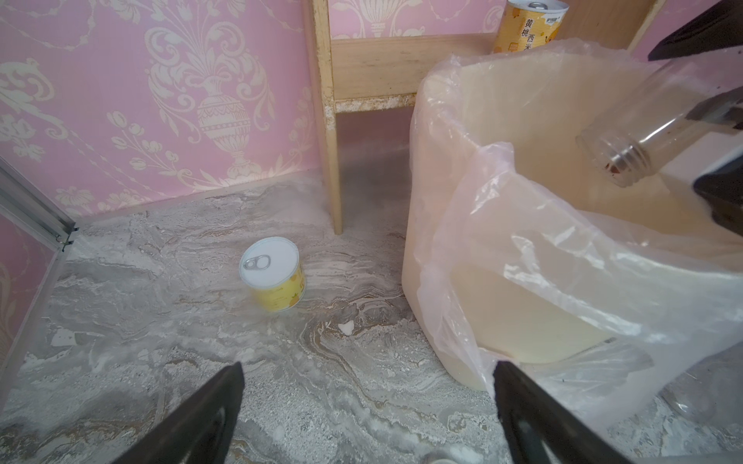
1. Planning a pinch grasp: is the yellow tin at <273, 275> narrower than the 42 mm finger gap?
no
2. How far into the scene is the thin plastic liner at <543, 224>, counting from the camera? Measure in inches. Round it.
Somewhere near 4 in.
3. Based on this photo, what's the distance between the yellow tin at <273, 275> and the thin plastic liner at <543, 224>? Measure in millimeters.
~294 mm
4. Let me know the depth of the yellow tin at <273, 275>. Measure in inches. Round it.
13 in or so.
